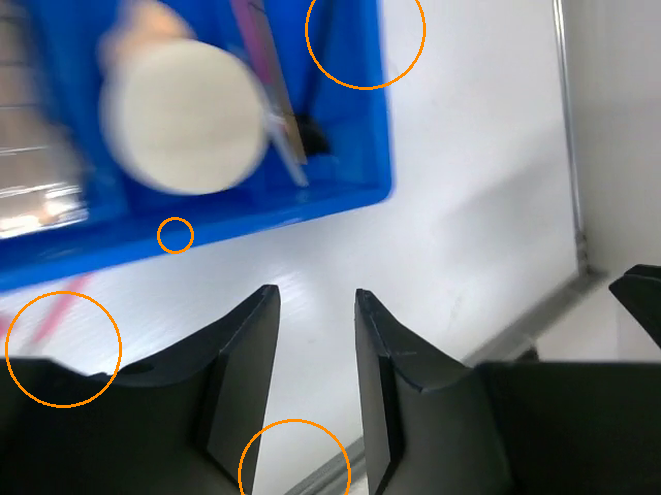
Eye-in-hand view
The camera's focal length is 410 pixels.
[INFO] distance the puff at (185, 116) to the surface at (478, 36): 12.6 inches
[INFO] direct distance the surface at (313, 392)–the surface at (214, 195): 8.3 inches
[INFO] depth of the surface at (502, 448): 1.2 inches
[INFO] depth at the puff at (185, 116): 9.2 inches
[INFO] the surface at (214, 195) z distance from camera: 11.7 inches
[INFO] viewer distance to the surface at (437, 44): 15.1 inches
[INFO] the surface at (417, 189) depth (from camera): 15.9 inches
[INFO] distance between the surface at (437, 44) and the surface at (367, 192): 8.0 inches
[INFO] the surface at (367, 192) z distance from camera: 10.9 inches
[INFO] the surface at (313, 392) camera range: 15.3 inches
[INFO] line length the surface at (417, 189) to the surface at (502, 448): 15.3 inches
